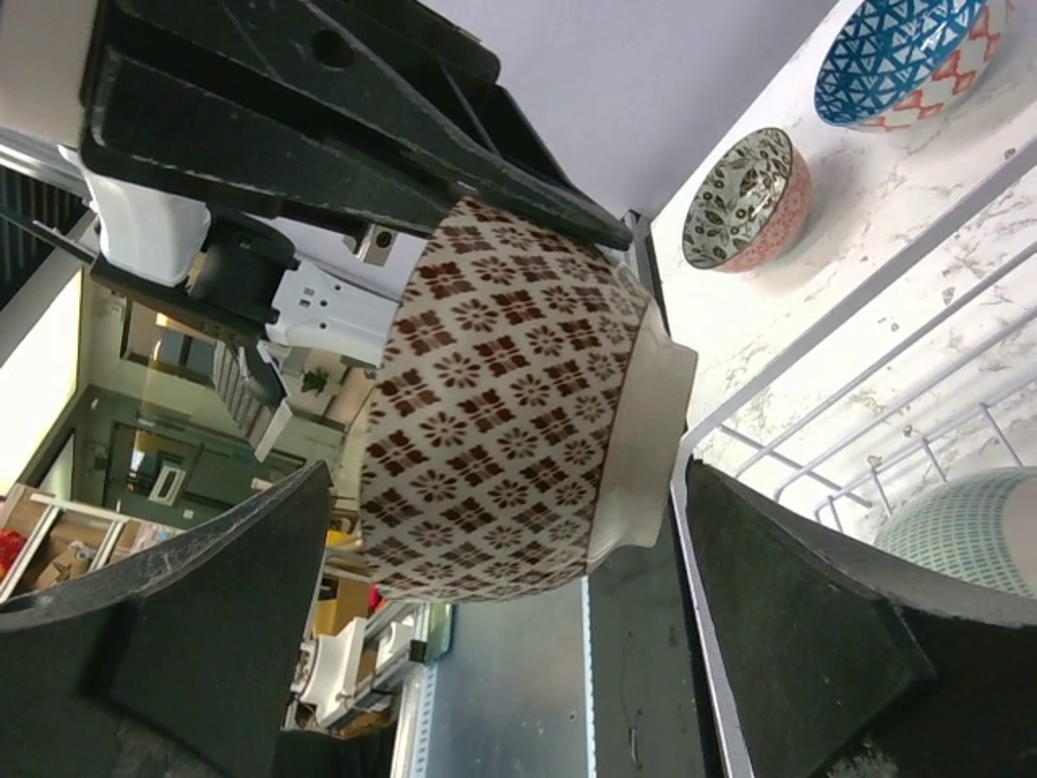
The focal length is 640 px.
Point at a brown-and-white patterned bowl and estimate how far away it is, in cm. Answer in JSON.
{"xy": [535, 388], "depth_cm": 12.9}
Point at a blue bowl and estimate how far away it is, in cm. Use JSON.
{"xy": [904, 57], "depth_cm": 42.9}
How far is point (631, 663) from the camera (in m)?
0.489
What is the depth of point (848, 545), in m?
0.093
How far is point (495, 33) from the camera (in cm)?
64.7
